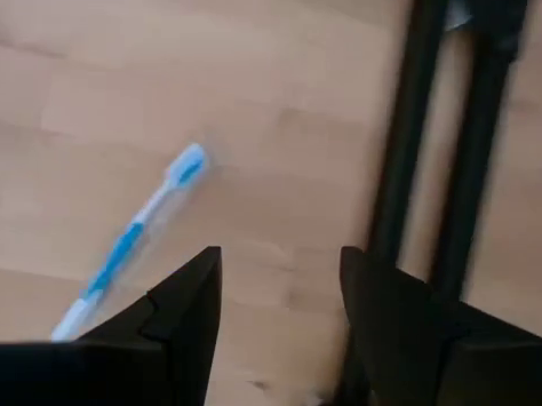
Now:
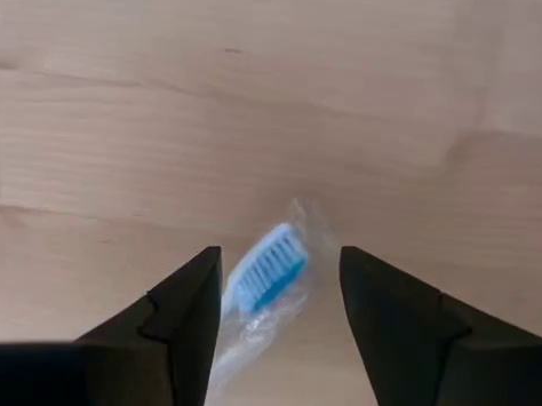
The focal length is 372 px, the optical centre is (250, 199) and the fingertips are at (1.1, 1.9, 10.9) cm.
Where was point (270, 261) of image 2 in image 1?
[187, 161]
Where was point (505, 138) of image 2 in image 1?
[304, 113]
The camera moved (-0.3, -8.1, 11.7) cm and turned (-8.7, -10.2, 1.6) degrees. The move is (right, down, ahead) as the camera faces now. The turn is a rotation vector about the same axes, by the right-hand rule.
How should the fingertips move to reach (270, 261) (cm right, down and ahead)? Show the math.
Same point in image 1: (187, 161)
Lens distortion: small
With the camera's turn undone = (187, 161) rotated by (8.7, 10.2, -1.6) degrees = (251, 104)
Parallax in y = 104 - 261 = -157 px
Pixels from centre = 104 - 199 = -95 px
Depth = (focal length * move down - pixels from centre * move ahead) / parallax = (372 * (-8.1) - (-95) * 11.7) / (-157) = (-3013.2 - (-1111.5)) / (-157) = -1901.7 / (-157) = 12.1 cm
Right of the camera = (x - centre x) * depth / focal length = (270 - 250) * 12.1 / 372 = 0.7 cm
Down from the camera = (y - centre y) * depth / focal length = (261 - 199) * 12.1 / 372 = 2.0 cm
Offset = (right, down, depth) - fingertips = (0.7, 2.0, 12.1) - (1.1, 1.9, 10.9) = (-0.4, 0.1, 1.2) cm
Would closing now pinch that exact spot? maybe
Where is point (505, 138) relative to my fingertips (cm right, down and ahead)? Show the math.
Same point in image 1: (304, 113)
Lens distortion: small
With the camera's turn undone = (304, 113) rotated by (8.7, 10.2, -1.6) degrees = (375, 43)
Parallax in x = 375 - 505 = -130 px
Pixels from centre = 375 - 250 = 125 px
Depth = (focal length * move right - pixels from centre * move ahead) / parallax = (372 * (-0.3) - 125 * 11.7) / (-130) = (-111.6 - 1462.5) / (-130) = -1574.1 / (-130) = 12.1 cm
Right of the camera = (x - centre x) * depth / focal length = (505 - 250) * 12.1 / 372 = 8.3 cm
Down from the camera = (y - centre y) * depth / focal length = (138 - 199) * 12.1 / 372 = -2.0 cm
Offset = (right, down, depth) - fingertips = (8.3, -2.0, 12.1) - (1.1, 1.9, 10.9) = (7.2, -3.9, 1.2) cm
Would closing now pinch that exact spot? no
